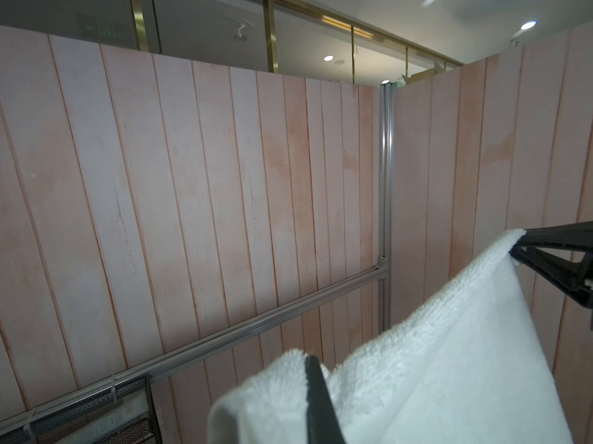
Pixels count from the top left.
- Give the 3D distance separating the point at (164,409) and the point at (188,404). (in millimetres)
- 50 mm.
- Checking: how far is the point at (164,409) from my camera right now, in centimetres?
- 54.5 cm.
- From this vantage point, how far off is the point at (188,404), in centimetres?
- 57.4 cm.
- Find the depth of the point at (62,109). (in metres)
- 0.425 m.
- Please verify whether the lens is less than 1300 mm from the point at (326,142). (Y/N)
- Y.
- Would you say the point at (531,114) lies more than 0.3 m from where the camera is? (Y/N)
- Y.
